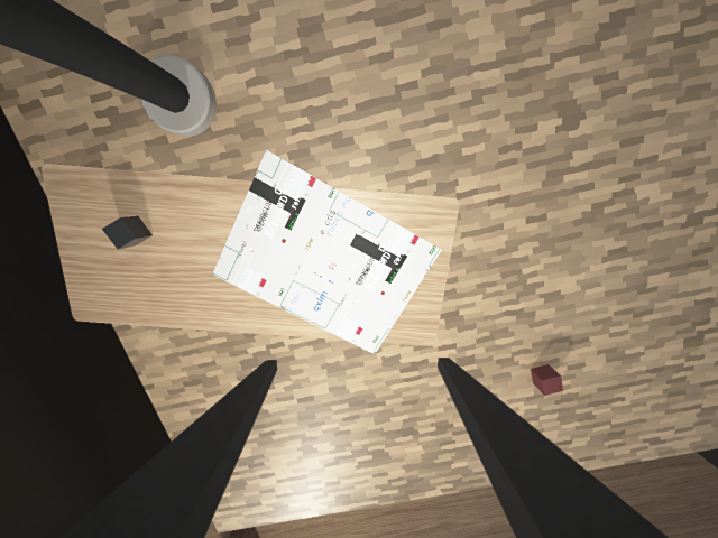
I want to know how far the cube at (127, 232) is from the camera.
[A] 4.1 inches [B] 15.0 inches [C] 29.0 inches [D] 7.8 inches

B

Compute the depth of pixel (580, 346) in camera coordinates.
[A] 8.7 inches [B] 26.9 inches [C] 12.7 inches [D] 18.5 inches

D

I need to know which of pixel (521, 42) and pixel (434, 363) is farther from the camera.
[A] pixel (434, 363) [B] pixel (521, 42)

A

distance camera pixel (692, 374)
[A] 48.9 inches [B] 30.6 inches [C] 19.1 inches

C

